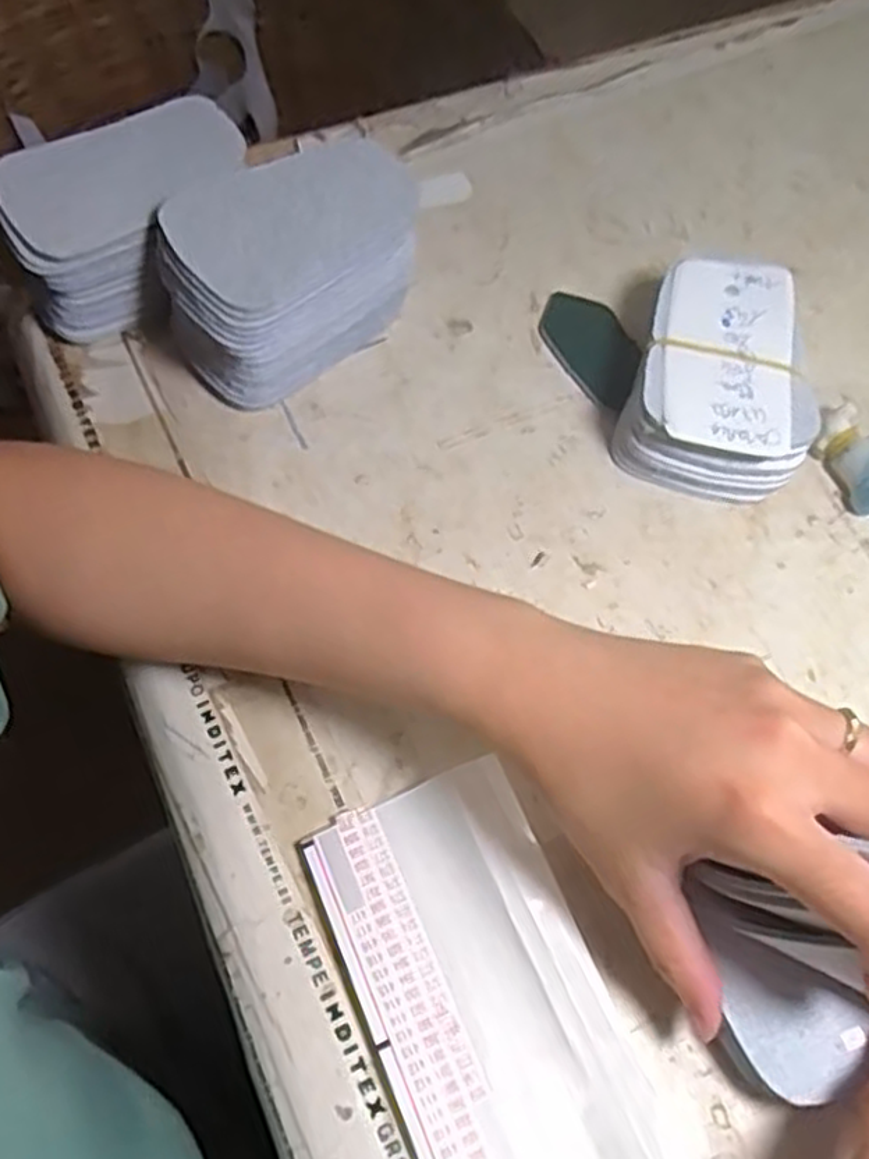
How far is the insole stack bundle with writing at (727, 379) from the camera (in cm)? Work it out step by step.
Opposite edges: (715, 259), (715, 501)
Real size ≈ 10.5 cm
Size in pixels = 501 - 259 = 242 px
Focal length ≈ 920 px
Distance = focal length * real size / size in pixels = 920 * 10.5 / 242 = 39.9 cm
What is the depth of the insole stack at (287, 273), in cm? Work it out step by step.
Opposite edges: (278, 159), (278, 403)
Real size ≈ 10.8 cm
Size in pixels = 403 - 159 = 244 px
Distance = focal length * real size / size in pixels = 920 * 10.8 / 244 = 40.7 cm
